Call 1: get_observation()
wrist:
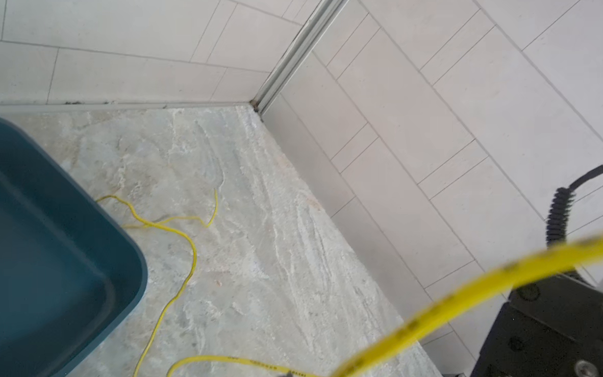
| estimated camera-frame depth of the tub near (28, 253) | 33.8 cm |
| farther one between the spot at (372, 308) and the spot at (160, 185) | the spot at (372, 308) |
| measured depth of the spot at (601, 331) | 12.1 cm |
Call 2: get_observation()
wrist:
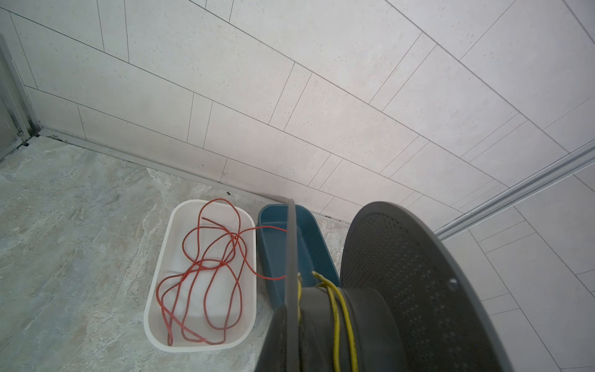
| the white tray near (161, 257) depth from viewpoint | 33.5 cm |
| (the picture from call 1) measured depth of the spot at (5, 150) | 34.6 cm |
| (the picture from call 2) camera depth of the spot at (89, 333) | 29.8 cm |
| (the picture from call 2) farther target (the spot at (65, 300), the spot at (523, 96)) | the spot at (523, 96) |
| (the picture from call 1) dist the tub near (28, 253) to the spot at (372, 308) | 54.4 cm |
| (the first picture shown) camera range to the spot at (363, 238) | 79.6 cm |
